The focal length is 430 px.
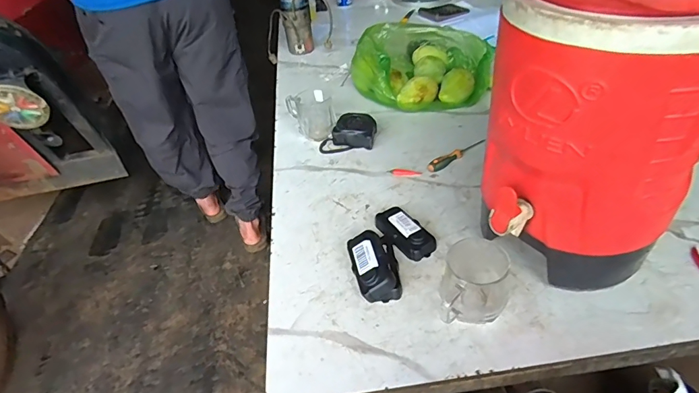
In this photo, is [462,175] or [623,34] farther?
[462,175]

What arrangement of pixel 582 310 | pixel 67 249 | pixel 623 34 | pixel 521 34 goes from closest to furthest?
pixel 623 34, pixel 521 34, pixel 582 310, pixel 67 249

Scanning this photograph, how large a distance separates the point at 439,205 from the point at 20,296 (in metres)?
1.469

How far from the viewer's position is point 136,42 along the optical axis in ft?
3.447

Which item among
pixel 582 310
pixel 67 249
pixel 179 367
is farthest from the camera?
pixel 67 249

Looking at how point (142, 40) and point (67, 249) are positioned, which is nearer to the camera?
point (142, 40)

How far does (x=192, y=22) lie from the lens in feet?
3.511

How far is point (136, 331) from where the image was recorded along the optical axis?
128.1 cm

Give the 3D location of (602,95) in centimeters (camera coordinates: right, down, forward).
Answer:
(22.4, -8.9, 37.9)

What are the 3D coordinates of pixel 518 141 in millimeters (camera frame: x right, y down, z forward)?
(184, -60, 467)

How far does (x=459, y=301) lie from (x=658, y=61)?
1.017 feet

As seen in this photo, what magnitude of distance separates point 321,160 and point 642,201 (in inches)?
21.68

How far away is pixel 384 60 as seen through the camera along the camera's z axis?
972 millimetres

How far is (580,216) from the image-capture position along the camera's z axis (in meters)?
0.468

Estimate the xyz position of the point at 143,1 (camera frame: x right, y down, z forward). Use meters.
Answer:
(-0.474, -0.447, 0.994)

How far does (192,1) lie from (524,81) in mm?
896

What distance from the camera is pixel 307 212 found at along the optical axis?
0.736m

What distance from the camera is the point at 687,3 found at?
32.2 cm

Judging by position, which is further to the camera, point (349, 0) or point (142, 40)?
point (349, 0)

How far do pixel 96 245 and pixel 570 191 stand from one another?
1.620 m

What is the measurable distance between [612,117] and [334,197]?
46.1 cm

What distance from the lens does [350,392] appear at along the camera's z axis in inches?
19.28

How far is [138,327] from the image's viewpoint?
129.3cm
